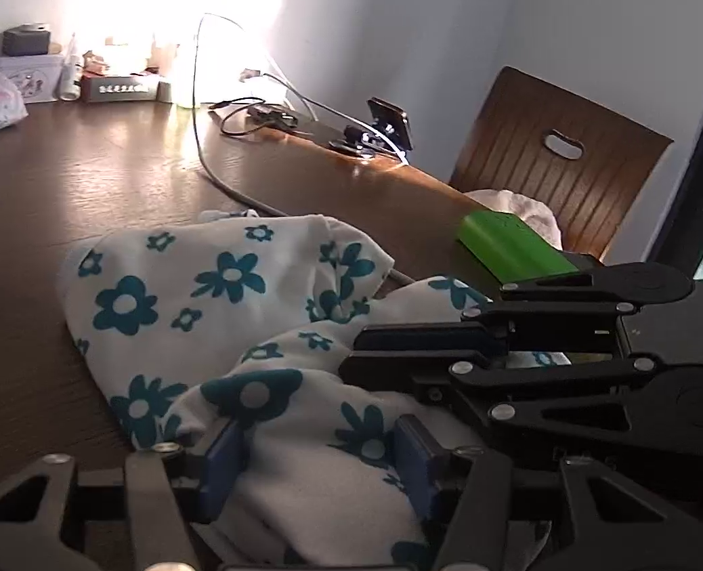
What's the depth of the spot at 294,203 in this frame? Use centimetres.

Approximately 41.8cm.

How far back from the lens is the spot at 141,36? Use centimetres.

Close to 66.4cm.

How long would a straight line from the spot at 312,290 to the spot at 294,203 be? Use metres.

Straight line: 0.203m.

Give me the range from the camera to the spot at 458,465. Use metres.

Estimated at 0.109m.

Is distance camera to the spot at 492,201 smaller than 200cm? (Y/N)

Y

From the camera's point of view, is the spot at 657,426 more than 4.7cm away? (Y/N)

Y

